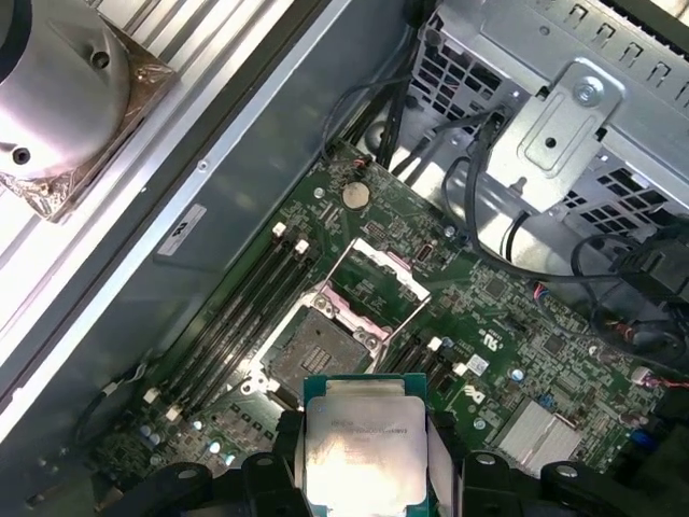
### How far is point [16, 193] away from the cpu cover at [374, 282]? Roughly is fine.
292 millimetres

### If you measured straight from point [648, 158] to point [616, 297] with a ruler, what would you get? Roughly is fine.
111 millimetres

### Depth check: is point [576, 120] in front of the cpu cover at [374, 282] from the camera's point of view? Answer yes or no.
Yes

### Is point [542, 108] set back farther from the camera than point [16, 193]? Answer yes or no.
No

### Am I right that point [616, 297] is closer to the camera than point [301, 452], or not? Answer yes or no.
No

